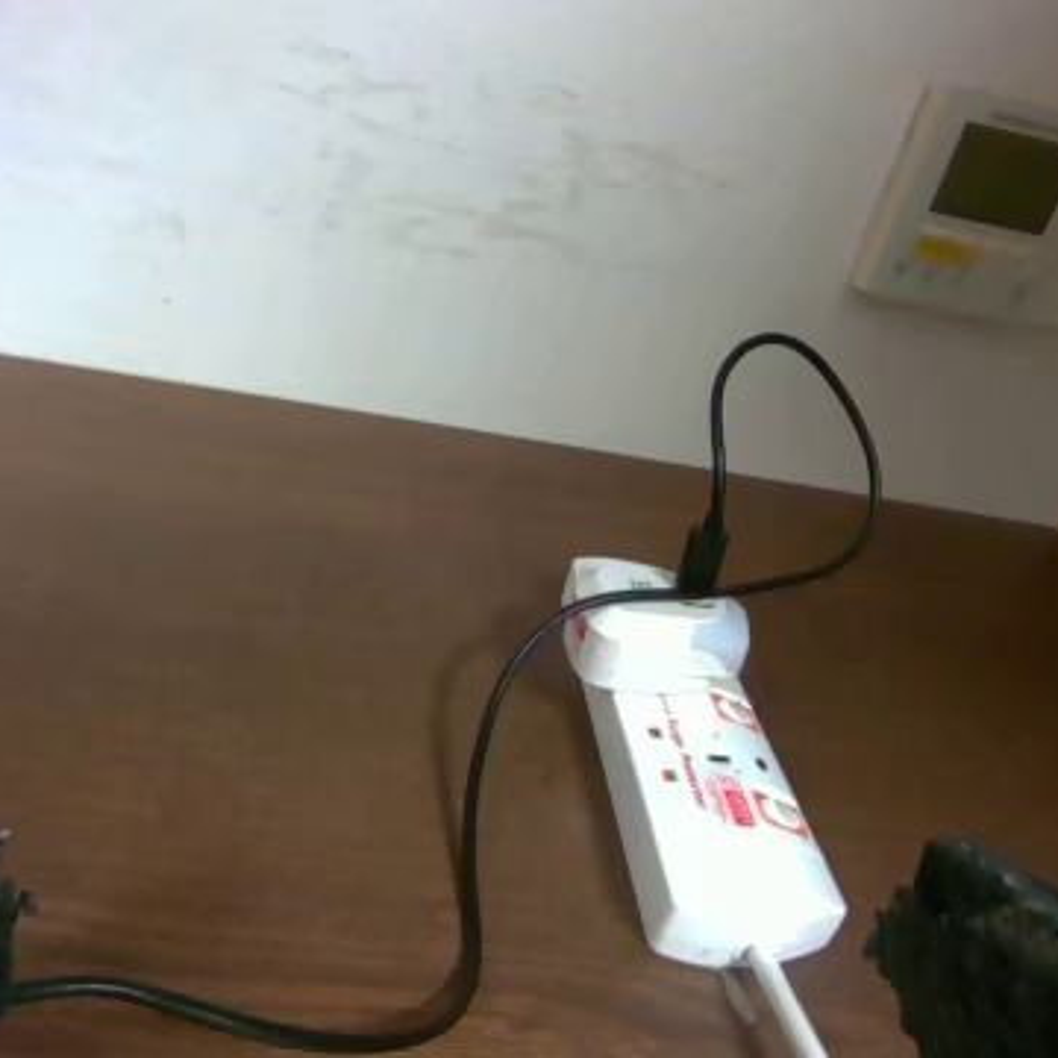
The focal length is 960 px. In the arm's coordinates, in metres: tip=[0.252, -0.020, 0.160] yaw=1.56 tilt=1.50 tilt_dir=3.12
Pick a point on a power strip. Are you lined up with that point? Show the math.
Power strip: pixel (733, 880)
Going straight down, the gripper lands: below the image
Offset right in the image ≈ 0.117 m
Offset up in the image ≈ 0.146 m
Image right, in the arm's axes = (cos(yaw), sin(yaw)) = (cos(1.56), sin(1.56)) = (0.011, 1.000)
Image up, in the arm's axes = (-sin(yaw), cos(yaw)) = (-1.000, 0.011)
Move = offset right · image right + offset up · image up = 0.117 · (0.011, 1.000) + 0.146 · (-1.000, 0.011) = (-0.145, 0.119) m
Target = tip + move = (0.252, -0.020) + (-0.145, 0.119) = (0.107, 0.099) m
Length of the move = √((-0.145)² + 0.119²) = 0.188 m
Lined up (within 0.02 m)? 0.188 ≥ 0.02, so no
